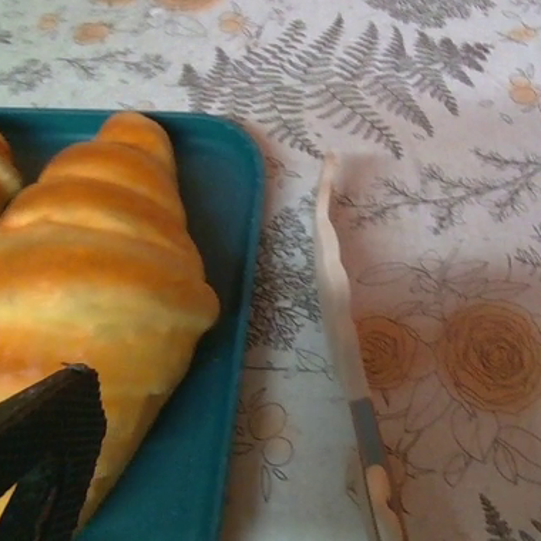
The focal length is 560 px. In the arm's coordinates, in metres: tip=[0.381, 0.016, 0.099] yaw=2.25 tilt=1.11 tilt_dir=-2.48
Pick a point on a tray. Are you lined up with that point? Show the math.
Tray: at (170, 494)
Going straight down, the gripper lands at: (360, 472)
Error right in the picture ≈ -0.056 m
Error up in the picture ≈ -0.002 m
Picture right, in the arm's axes = (cos(yaw), sin(yaw)) = (cos(2.25), sin(2.25)) = (-0.628, 0.778)
Picture up, in the arm's axes = (-sin(yaw), cos(yaw)) = (-0.778, -0.628)
Move = error right × picture right + error up × picture up = -0.056 × (-0.628, 0.778) + (-0.002) × (-0.778, -0.628) = (0.037, -0.042) m
Target = tip + move = (0.381, 0.016) + (0.037, -0.042) = (0.418, -0.026) m
Length of the move = √(0.037² + (-0.042)²) = 0.056 m
Lined up (within 0.02 m)? 0.056 ≥ 0.02, so no
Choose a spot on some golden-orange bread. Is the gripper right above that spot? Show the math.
Golden-orange bread: at (87, 274)
Going straight down, the gripper lands at: (360, 472)
Error right in the picture ≈ -0.073 m
Error up in the picture ≈ 0.043 m
Picture right, in the arm's axes = (cos(yaw), sin(yaw)) = (cos(2.25), sin(2.25)) = (-0.628, 0.778)
Picture up, in the arm's axes = (-sin(yaw), cos(yaw)) = (-0.778, -0.628)
Move = error right × picture right + error up × picture up = -0.073 × (-0.628, 0.778) + 0.043 × (-0.778, -0.628) = (0.012, -0.084) m
Target = tip + move = (0.381, 0.016) + (0.012, -0.084) = (0.393, -0.068) m
Length of the move = √(0.012² + (-0.084)²) = 0.085 m
Lined up (within 0.02 m)? 0.085 ≥ 0.02, so no
